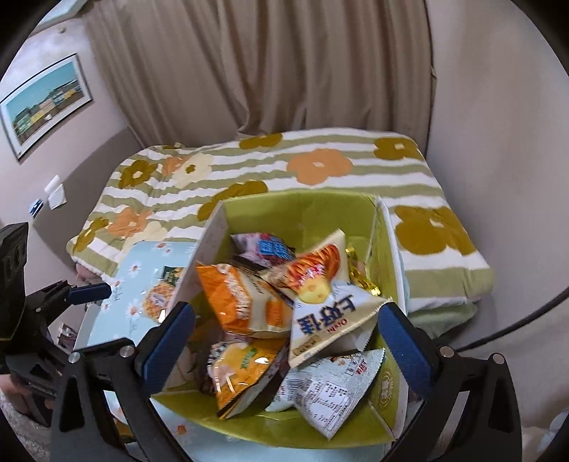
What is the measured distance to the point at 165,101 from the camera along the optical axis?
119.7 cm

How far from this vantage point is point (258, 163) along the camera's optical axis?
3.366 ft

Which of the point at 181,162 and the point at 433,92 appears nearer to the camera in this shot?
the point at 433,92

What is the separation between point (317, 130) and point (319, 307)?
3.751ft

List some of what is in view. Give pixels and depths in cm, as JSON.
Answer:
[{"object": "green cardboard box", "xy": [298, 205], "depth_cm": 33.7}, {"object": "striped flower blanket", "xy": [319, 167], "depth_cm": 89.7}, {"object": "orange bag", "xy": [242, 298], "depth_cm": 20.6}]

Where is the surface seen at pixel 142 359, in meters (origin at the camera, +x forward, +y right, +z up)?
(0.061, -0.055, -0.044)

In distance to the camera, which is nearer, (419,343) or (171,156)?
(419,343)

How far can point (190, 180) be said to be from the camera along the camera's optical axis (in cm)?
105.7

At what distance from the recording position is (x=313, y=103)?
110.5 centimetres

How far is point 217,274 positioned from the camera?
0.764 ft

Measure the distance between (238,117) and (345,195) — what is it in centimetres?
132.9

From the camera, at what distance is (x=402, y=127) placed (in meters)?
1.061

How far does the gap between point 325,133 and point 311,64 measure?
1.406 ft

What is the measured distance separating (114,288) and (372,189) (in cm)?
89.6

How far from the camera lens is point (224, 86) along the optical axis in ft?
3.623

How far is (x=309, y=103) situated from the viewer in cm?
111.1

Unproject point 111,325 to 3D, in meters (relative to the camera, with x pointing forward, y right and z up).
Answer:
(0.369, -0.416, -0.198)

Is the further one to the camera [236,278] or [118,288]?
[118,288]
